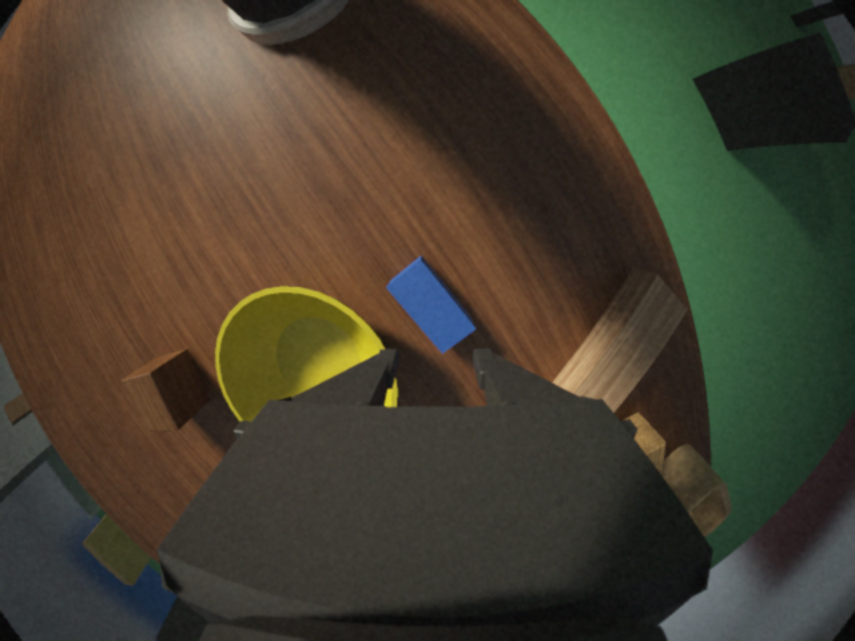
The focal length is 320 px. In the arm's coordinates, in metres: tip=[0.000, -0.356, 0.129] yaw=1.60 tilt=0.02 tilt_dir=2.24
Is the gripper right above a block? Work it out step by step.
Block: pixel (432, 305)
Going straight down, the gripper lands at: (434, 327)
Error right in the image ≈ -0.002 m
Error up in the image ≈ 0.013 m
Image right, in the arm's axes = (cos(yaw), sin(yaw)) = (cos(1.60), sin(1.60)) = (-0.029, 1.000)
Image up, in the arm's axes = (-sin(yaw), cos(yaw)) = (-1.000, -0.029)
Move = error right * image right + error up * image up = -0.002 * (-0.029, 1.000) + 0.013 * (-1.000, -0.029) = (-0.013, -0.002) m
New position = tip + move = (0.000, -0.356) + (-0.013, -0.002) = (-0.013, -0.358) m
Distance to move = sqrt((-0.013)^2 + (-0.002)^2) = 0.013 m
Lined up (within 0.02 m)? 0.013 < 0.02, so yes
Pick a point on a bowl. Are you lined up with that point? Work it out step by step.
Bowl: pixel (289, 346)
Going straight down, the gripper lands at: (434, 327)
Error right in the image ≈ -0.097 m
Error up in the image ≈ -0.019 m
Image right, in the arm's axes = (cos(yaw), sin(yaw)) = (cos(1.60), sin(1.60)) = (-0.029, 1.000)
Image up, in the arm's axes = (-sin(yaw), cos(yaw)) = (-1.000, -0.029)
Move = error right * image right + error up * image up = -0.097 * (-0.029, 1.000) + (-0.019) * (-1.000, -0.029) = (0.022, -0.096) m
New position = tip + move = (0.000, -0.356) + (0.022, -0.096) = (0.022, -0.452) m
Distance to move = sqrt(0.022^2 + (-0.096)^2) = 0.098 m
Lined up (within 0.02 m)? 0.098 >= 0.02, so no
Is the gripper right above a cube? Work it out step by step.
Cube: pixel (166, 391)
Going straight down, the gripper lands at: (434, 327)
Error right in the image ≈ -0.192 m
Error up in the image ≈ -0.042 m
Image right, in the arm's axes = (cos(yaw), sin(yaw)) = (cos(1.60), sin(1.60)) = (-0.029, 1.000)
Image up, in the arm's axes = (-sin(yaw), cos(yaw)) = (-1.000, -0.029)
Move = error right * image right + error up * image up = -0.192 * (-0.029, 1.000) + (-0.042) * (-1.000, -0.029) = (0.048, -0.191) m
New position = tip + move = (0.000, -0.356) + (0.048, -0.191) = (0.048, -0.547) m
Distance to move = sqrt(0.048^2 + (-0.191)^2) = 0.197 m
Lined up (within 0.02 m)? 0.197 >= 0.02, so no
